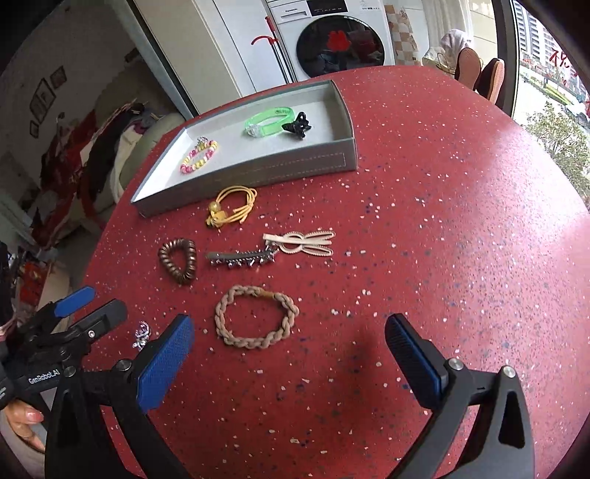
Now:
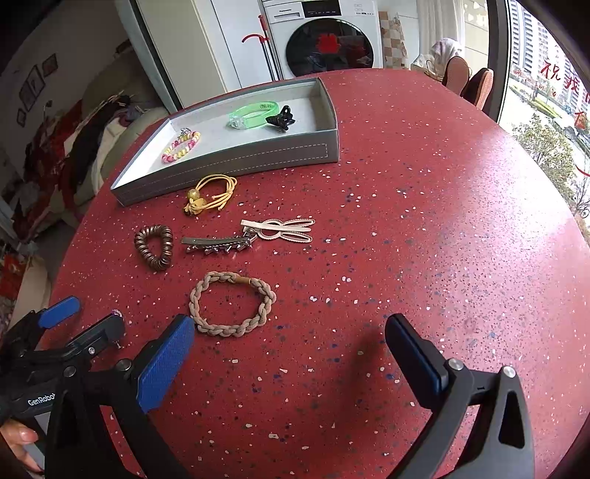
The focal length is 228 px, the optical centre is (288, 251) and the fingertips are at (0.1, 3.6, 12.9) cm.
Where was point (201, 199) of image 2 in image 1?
[222, 211]
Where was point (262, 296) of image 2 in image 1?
[285, 310]
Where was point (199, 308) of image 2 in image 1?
[225, 321]
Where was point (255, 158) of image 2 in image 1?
[274, 169]
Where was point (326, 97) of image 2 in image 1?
[341, 100]
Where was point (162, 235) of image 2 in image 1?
[186, 249]
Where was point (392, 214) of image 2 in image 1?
[410, 225]
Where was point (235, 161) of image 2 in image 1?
[255, 172]
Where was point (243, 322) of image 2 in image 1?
[268, 335]
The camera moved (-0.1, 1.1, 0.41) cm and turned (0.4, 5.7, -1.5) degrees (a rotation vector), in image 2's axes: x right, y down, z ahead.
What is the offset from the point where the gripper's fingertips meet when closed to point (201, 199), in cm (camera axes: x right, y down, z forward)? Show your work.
Match in image 1: (222, 211)
Lens distortion: too large to triangulate
Depth by eye: about 20.4 cm
Right of the camera: about -8.5 cm
Down from the camera: about -5.1 cm
From the fingertips = (right, down, depth) - fingertips = (-8.5, -5.1, 20.4) - (0.1, 3.6, 12.9) = (-8.6, -8.7, 7.5) cm
Between the fingers? no
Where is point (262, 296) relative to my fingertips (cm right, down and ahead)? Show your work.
Match in image 1: (285, 310)
Lens distortion: small
Corrected for the turn = (285, 310) rotated by (-0.4, -5.7, 1.5) degrees = (261, 312)
Shift in y = 312 - 296 = 16 px
Pixels from centre = 312 - 251 = 61 px
Depth = (focal length * move down - pixels from centre * move ahead) / shift = (228 * 1.1 - 61 * 0.41) / 16 = (250.8 - 25.01) / 16 = 225.79 / 16 = 14.1 cm
Right of the camera = (x - centre x) * depth / focal length = (262 - 288) * 14.1 / 228 = -1.6 cm
Down from the camera = (y - centre y) * depth / focal length = (296 - 251) * 14.1 / 228 = 2.8 cm
From the fingertips = (right, down, depth) - fingertips = (-1.6, 2.8, 14.1) - (0.1, 3.6, 12.9) = (-1.7, -0.8, 1.2) cm
Between the fingers? maybe
